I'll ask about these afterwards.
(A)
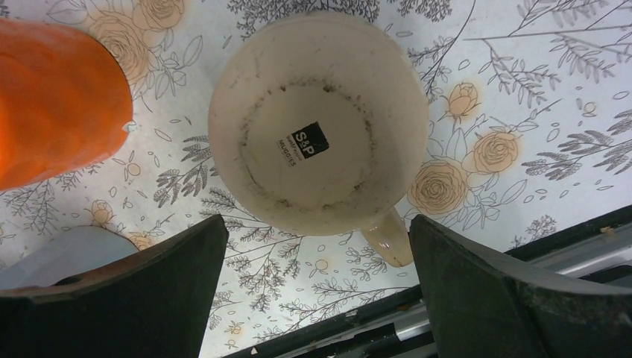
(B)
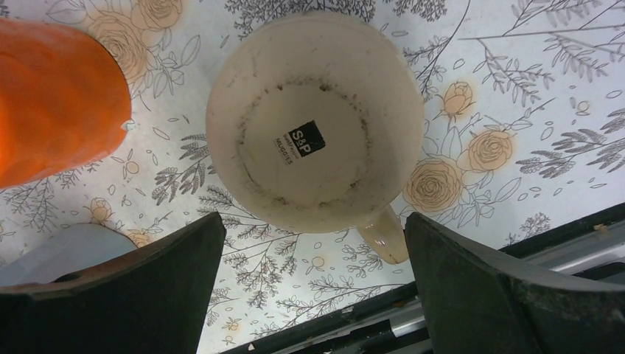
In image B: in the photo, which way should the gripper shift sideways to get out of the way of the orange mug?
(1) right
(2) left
1
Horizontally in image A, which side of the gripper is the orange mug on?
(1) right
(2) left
2
